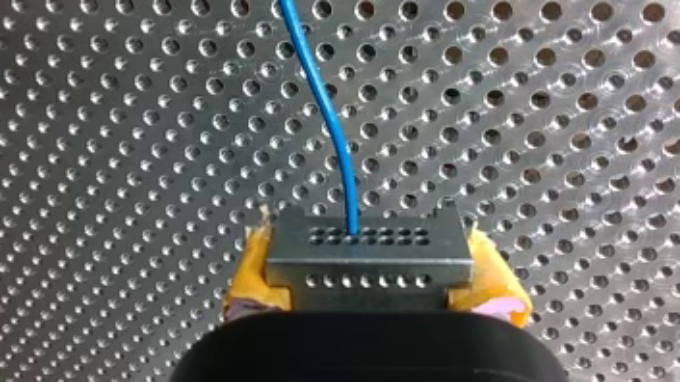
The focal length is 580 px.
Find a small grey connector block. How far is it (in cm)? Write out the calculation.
Position in the image: (390, 269)
Opposite edges: (268, 258), (470, 258)
Size in pixels = 470 − 268 = 202 px
Actual size ≈ 4.0 cm
Distance from the camera = focal length × actual size / size in pixels = 580 × 4.0 / 202 = 11.5 cm
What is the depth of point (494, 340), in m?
0.080
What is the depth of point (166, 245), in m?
0.359
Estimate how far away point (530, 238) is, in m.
0.302
